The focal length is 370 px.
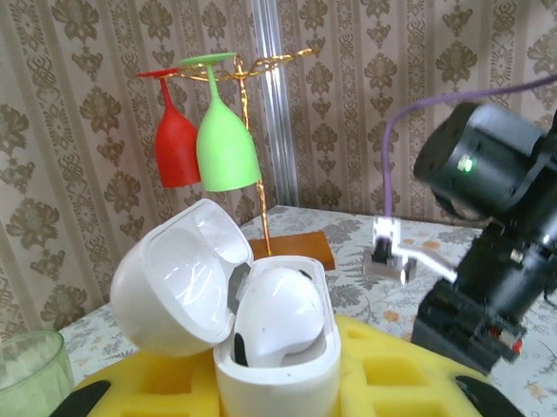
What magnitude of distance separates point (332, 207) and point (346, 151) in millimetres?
151

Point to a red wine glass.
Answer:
(172, 144)

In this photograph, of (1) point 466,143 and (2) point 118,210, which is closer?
(1) point 466,143

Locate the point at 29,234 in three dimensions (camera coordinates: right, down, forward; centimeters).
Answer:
(-34.7, 3.6, 51.0)

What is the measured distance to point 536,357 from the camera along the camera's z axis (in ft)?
1.26

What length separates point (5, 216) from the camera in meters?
0.48

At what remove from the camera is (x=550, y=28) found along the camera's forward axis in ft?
1.86

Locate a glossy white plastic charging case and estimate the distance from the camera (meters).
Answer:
[281,391], 0.053 meters

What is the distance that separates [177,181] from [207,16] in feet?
1.25

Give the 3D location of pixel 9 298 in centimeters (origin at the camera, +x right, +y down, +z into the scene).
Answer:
(-36.7, 12.3, 49.7)

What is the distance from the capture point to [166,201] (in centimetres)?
69.1

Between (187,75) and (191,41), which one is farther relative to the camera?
(191,41)

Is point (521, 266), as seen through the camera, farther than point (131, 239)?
No

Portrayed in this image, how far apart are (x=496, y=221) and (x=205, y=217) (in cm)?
25.7

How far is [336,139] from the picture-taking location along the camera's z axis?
84.8cm

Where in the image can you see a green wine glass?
[225,144]

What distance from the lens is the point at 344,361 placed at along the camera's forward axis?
68 mm

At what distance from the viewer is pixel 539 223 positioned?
0.833ft

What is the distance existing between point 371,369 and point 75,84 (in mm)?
606

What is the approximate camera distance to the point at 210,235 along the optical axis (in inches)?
3.56
